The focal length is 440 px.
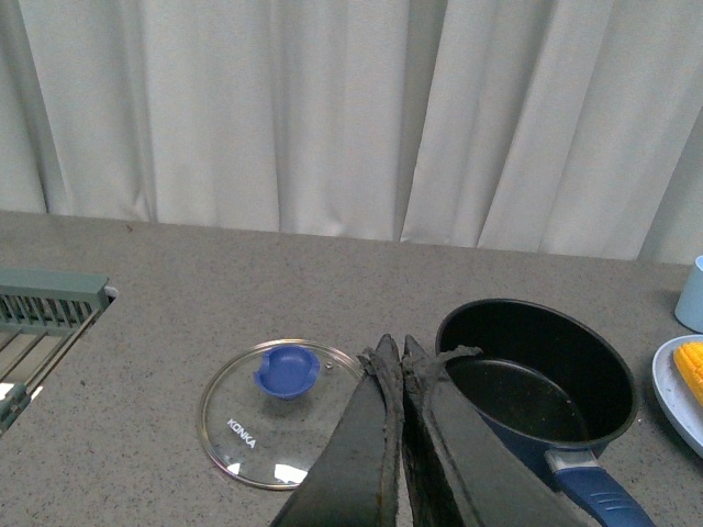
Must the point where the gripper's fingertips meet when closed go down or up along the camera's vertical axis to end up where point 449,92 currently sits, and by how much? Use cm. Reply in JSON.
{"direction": "up", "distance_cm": 24.9}

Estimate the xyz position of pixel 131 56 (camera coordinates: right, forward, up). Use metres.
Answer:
(-0.303, 0.599, 0.295)

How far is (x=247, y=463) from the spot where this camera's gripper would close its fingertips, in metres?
0.33

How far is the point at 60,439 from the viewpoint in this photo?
0.39 m

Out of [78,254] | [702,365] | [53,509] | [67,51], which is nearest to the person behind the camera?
[53,509]

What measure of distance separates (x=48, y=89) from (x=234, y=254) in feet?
1.11

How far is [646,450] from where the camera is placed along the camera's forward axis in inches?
16.33

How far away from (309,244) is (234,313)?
0.19m

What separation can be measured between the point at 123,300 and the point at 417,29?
512 millimetres

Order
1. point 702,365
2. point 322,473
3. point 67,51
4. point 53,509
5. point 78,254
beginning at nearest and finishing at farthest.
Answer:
point 322,473 < point 53,509 < point 702,365 < point 67,51 < point 78,254

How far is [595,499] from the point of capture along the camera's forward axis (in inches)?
11.17

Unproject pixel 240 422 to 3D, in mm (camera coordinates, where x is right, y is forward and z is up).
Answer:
(-104, 410, -142)

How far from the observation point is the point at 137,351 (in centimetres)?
48.3

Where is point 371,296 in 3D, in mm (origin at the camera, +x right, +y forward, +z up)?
(28, 590, -36)

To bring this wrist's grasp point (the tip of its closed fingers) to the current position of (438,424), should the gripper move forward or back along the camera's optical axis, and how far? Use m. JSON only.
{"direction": "back", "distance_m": 0.030}

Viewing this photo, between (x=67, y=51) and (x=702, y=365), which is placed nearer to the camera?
(x=702, y=365)

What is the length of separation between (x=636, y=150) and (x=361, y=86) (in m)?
0.40

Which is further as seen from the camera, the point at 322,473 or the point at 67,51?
the point at 67,51

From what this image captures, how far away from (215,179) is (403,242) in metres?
0.31

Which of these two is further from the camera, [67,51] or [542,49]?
[67,51]

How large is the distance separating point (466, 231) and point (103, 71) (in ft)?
1.90

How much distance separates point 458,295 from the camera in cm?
60.2

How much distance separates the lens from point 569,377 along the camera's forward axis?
17.49 inches

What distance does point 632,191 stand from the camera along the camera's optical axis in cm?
64.9

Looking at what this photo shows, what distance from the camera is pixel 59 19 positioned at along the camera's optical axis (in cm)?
56.1

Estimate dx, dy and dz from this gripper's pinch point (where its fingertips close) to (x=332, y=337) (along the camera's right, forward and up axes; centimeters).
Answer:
(-3.2, 41.7, -6.1)

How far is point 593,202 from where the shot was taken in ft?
2.17
